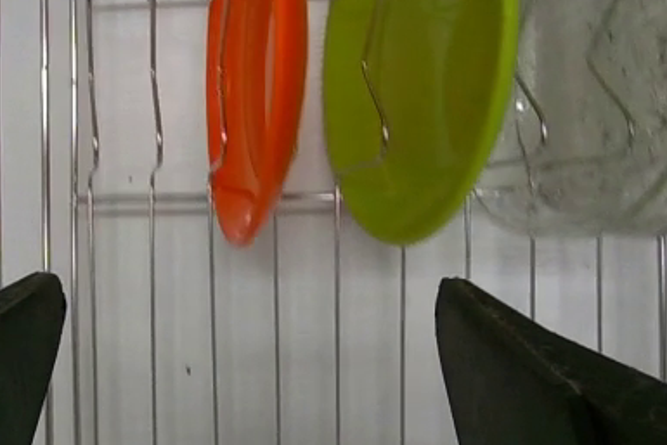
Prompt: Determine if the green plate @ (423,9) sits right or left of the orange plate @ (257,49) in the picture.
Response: right

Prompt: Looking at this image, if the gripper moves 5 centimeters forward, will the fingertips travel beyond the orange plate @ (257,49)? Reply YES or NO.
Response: NO

